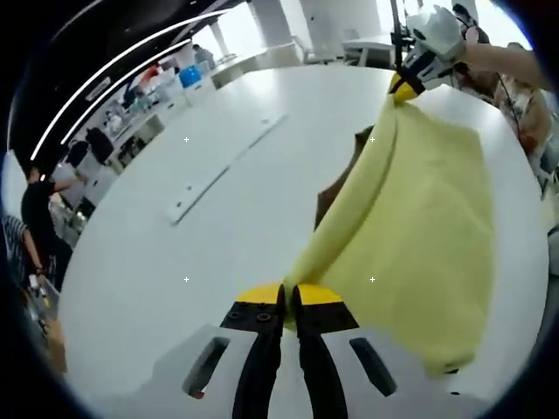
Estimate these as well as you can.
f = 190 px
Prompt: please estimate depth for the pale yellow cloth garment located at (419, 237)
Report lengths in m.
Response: ~0.140 m

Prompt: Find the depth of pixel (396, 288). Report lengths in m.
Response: ~0.123 m

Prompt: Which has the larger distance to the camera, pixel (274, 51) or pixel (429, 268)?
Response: pixel (274, 51)

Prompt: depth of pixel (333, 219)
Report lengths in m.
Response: ~0.150 m

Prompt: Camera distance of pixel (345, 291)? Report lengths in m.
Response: ~0.132 m

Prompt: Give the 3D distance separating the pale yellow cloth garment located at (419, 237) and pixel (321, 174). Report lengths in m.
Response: ~0.137 m

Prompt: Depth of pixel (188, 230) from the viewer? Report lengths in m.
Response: ~0.230 m

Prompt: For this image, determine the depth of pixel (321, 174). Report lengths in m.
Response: ~0.224 m

